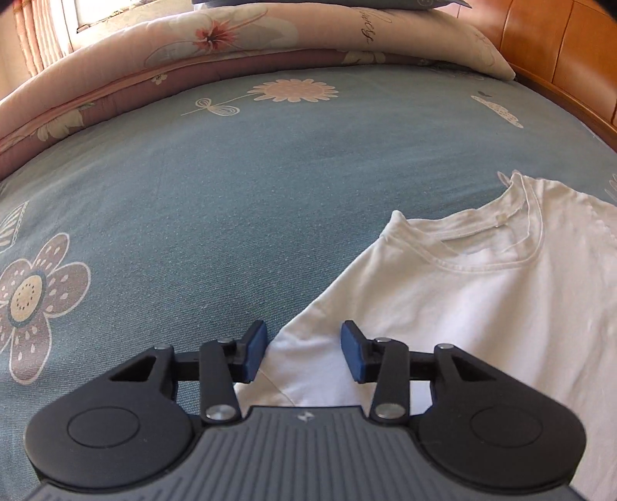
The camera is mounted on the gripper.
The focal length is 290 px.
Please tell me whether point (402, 246) or point (415, 101) is farther from the camera.
Answer:
point (415, 101)
How far back from the lens is point (427, 290)? Give it in m. A rough figure will do.
Answer:
around 0.18 m
How far is point (74, 334) from point (290, 236)? Give it in m. A rough figure will do.
Answer:
around 0.18 m
Depth estimate for point (401, 310), please. Give it in m. A rough figure will do.
Answer:
around 0.17 m
